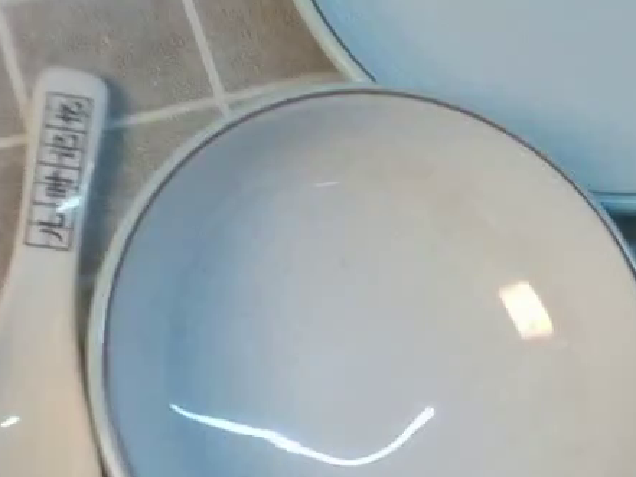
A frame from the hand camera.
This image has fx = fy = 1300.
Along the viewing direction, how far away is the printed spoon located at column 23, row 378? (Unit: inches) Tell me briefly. The camera is separated from the printed spoon located at column 23, row 378 by 11.5 inches.
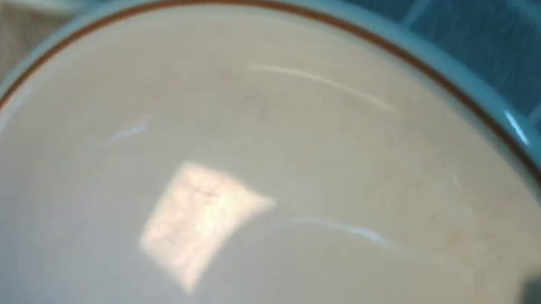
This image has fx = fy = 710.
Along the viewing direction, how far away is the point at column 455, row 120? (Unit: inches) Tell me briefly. The camera is separated from the point at column 455, row 120 by 4.2 inches.
